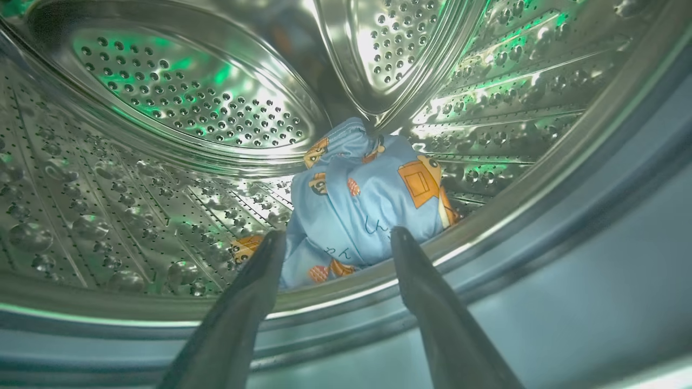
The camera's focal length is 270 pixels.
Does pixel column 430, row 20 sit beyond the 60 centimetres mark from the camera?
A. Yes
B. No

B. No

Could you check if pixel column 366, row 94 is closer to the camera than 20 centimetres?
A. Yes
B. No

B. No

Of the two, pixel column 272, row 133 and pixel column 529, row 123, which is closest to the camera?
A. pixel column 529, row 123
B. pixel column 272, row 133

A. pixel column 529, row 123

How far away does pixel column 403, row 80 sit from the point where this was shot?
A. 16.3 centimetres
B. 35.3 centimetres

B. 35.3 centimetres

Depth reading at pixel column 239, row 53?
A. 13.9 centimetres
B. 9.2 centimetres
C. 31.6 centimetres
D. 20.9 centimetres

C. 31.6 centimetres

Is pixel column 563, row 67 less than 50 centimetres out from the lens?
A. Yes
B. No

A. Yes

